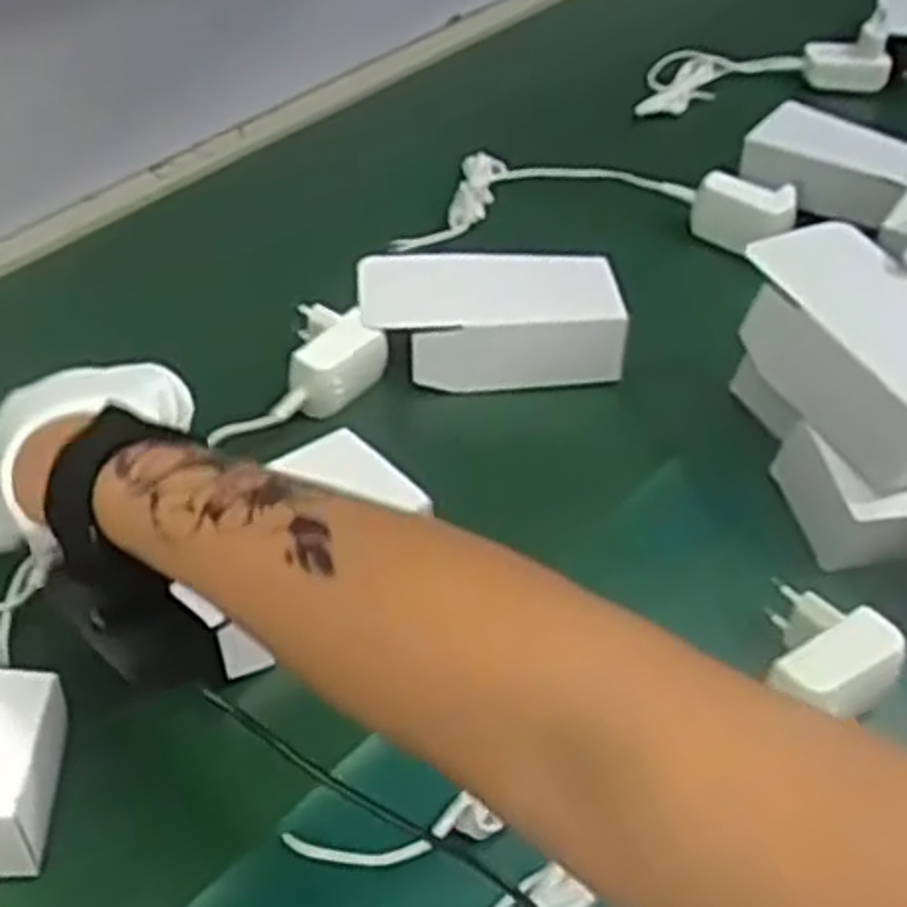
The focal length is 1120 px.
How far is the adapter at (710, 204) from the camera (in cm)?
74.1
